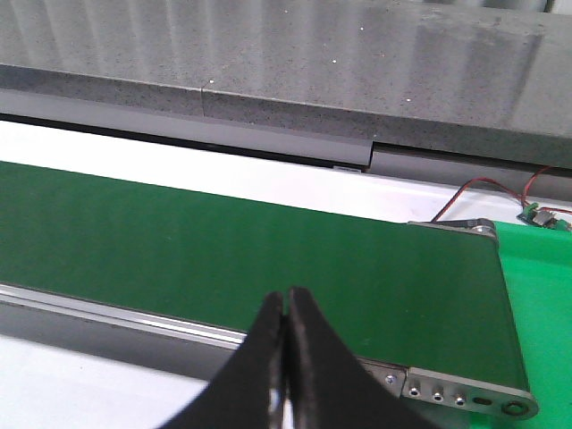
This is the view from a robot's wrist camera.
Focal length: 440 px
Query: What depth does the camera see point x=560, y=89 at?
Result: ~23.8 inches
Query: What depth would a depth sensor at the camera report for point x=521, y=328?
Result: ~15.6 inches
Query: Quick one: depth of point x=483, y=223?
Result: ~16.1 inches
Query: Looking at this photo, what's the depth of point x=326, y=355?
Result: ~3.2 inches
Query: What's the distance from my viewpoint to point x=323, y=62?
Result: ~26.1 inches
